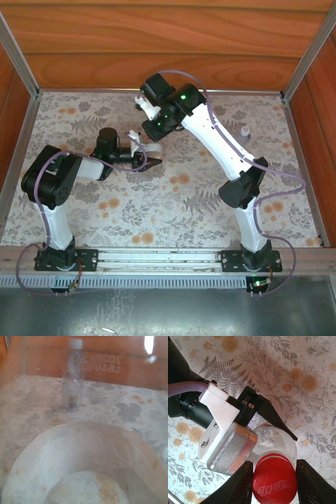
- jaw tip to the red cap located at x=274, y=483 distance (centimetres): 1.3
